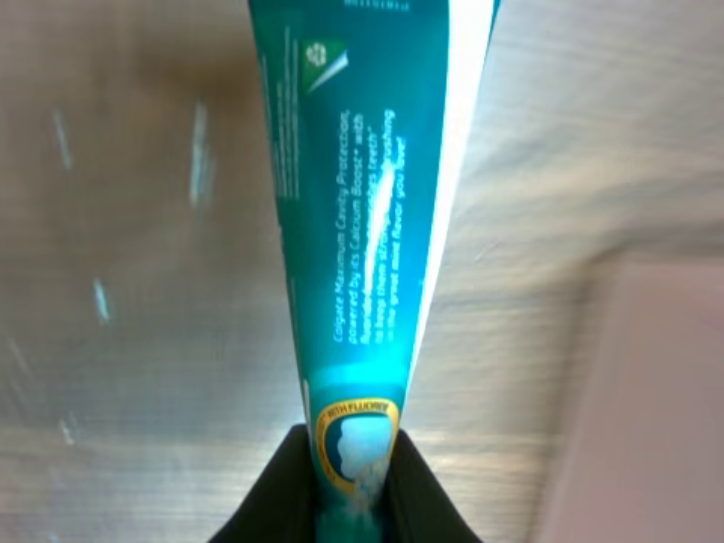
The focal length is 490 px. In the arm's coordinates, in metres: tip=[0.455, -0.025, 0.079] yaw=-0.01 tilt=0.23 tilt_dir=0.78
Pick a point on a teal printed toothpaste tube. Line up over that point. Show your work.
Teal printed toothpaste tube: pixel (361, 227)
Going straight down, the gripper lands at: (313, 294)
Error right in the picture ≈ -0.001 m
Error up in the picture ≈ 0.048 m
Picture right, in the arm's axes = (cos(yaw), sin(yaw)) = (cos(-0.01), sin(-0.01)) = (1.000, -0.010)
Picture up, in the arm's axes = (-sin(yaw), cos(yaw)) = (0.010, 1.000)
Move = error right · picture right + error up · picture up = -0.001 · (1.000, -0.010) + 0.048 · (0.010, 1.000) = (-0.001, 0.048) m
Goal = tip + move = (0.455, -0.025) + (-0.001, 0.048) = (0.454, 0.023) m
Length of the move = √((-0.001)² + 0.048²) = 0.048 m
Lined up already (within 0.02 m)? 0.048 ≥ 0.02, so no
